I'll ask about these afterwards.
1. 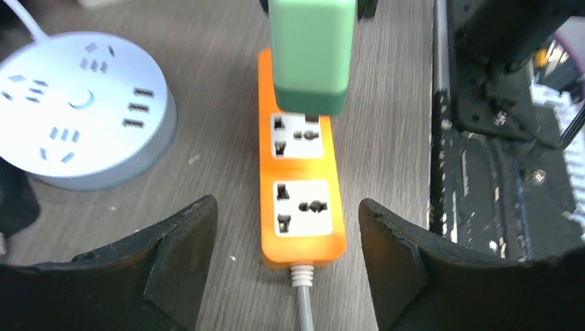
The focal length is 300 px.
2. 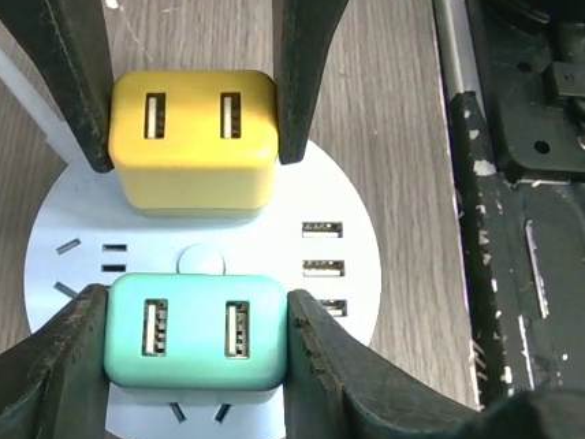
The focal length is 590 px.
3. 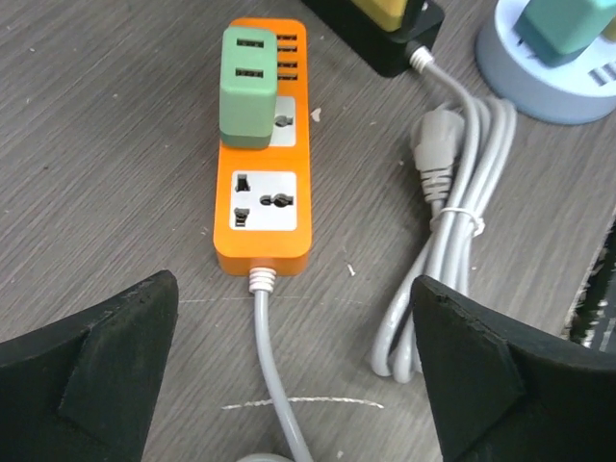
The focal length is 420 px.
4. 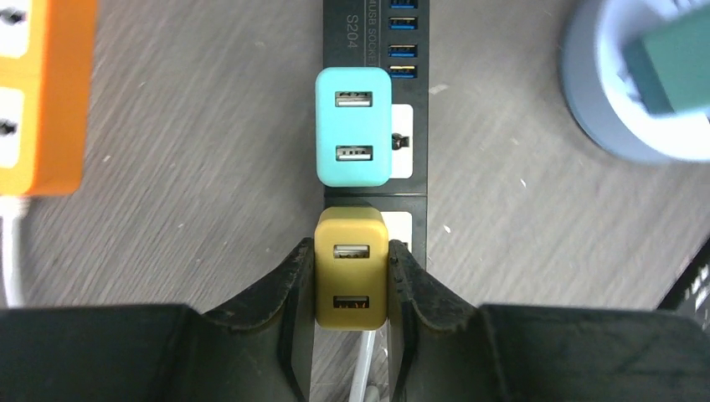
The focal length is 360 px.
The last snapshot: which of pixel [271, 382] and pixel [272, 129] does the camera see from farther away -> Pixel [272, 129]
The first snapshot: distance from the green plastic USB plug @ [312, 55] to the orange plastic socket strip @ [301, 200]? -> 10.1 centimetres
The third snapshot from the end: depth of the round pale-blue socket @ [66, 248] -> 17.4 centimetres
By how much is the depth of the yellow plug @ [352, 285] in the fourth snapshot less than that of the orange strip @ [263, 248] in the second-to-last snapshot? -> 7.8 centimetres
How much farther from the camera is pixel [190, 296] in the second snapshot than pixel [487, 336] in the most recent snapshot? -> 9.2 centimetres
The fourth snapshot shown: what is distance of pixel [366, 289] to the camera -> 12.4 centimetres
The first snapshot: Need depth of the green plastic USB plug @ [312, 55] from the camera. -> 9.3 centimetres
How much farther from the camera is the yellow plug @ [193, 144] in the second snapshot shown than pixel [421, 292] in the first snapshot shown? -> 5.8 centimetres
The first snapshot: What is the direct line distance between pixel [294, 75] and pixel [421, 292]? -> 7.5 centimetres
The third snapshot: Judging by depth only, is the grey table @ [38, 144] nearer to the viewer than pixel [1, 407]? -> No
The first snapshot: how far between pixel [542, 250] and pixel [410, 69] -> 17.8 centimetres
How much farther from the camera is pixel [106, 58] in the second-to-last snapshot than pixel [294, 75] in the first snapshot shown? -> 17.7 centimetres
